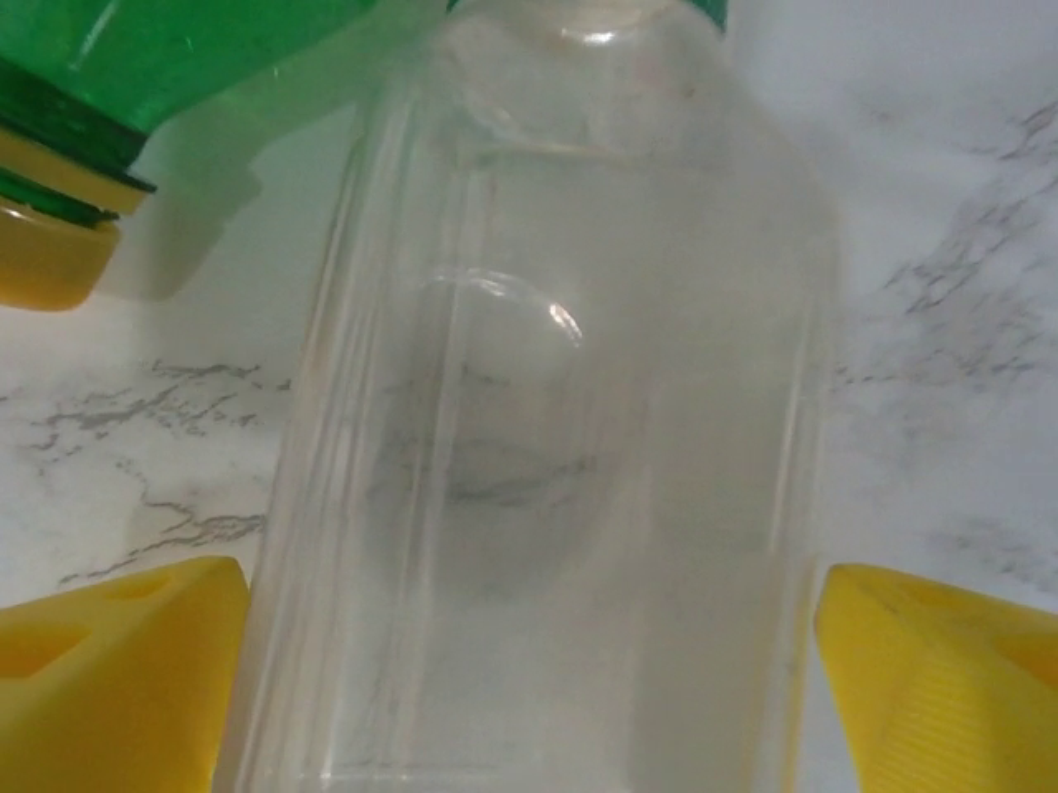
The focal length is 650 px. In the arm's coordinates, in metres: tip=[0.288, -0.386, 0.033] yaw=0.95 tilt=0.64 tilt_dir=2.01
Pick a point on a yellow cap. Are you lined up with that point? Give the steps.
Yellow cap: at (53, 260)
Where the gripper would land, going straight down: (495, 565)
Error right in the image ≈ -0.060 m
Error up in the image ≈ 0.044 m
Image right, in the arm's axes = (cos(yaw), sin(yaw)) = (cos(0.95), sin(0.95)) = (0.582, 0.813)
Image up, in the arm's axes = (-sin(yaw), cos(yaw)) = (-0.813, 0.582)
Move = error right × image right + error up × image up = -0.060 × (0.582, 0.813) + 0.044 × (-0.813, 0.582) = (-0.071, -0.023) m
Target = tip + move = (0.288, -0.386) + (-0.071, -0.023) = (0.217, -0.409) m
Distance to move = √((-0.071)² + (-0.023)²) = 0.075 m
Lined up (within 0.02 m)? 0.075 ≥ 0.02, so no
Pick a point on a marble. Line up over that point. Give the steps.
Marble: at (144, 400)
Where the gripper would land, going straight down: (495, 565)
Error right in the image ≈ -0.055 m
Error up in the image ≈ 0.028 m
Image right, in the arm's axes = (cos(yaw), sin(yaw)) = (cos(0.95), sin(0.95)) = (0.582, 0.813)
Image up, in the arm's axes = (-sin(yaw), cos(yaw)) = (-0.813, 0.582)
Move = error right × image right + error up × image up = -0.055 × (0.582, 0.813) + 0.028 × (-0.813, 0.582) = (-0.055, -0.028) m
Target = tip + move = (0.288, -0.386) + (-0.055, -0.028) = (0.233, -0.414) m
Distance to move = √((-0.055)² + (-0.028)²) = 0.062 m
Lined up already (within 0.02 m)? 0.062 ≥ 0.02, so no
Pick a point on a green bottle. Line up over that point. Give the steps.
Green bottle: at (93, 70)
Where the gripper would land, going straight down: (495, 565)
Error right in the image ≈ -0.055 m
Error up in the image ≈ 0.064 m
Image right, in the arm's axes = (cos(yaw), sin(yaw)) = (cos(0.95), sin(0.95)) = (0.582, 0.813)
Image up, in the arm's axes = (-sin(yaw), cos(yaw)) = (-0.813, 0.582)
Move = error right × image right + error up × image up = -0.055 × (0.582, 0.813) + 0.064 × (-0.813, 0.582) = (-0.084, -0.007) m
Target = tip + move = (0.288, -0.386) + (-0.084, -0.007) = (0.204, -0.393) m
Distance to move = √((-0.084)² + (-0.007)²) = 0.084 m
Lined up already (within 0.02 m)? 0.084 ≥ 0.02, so no
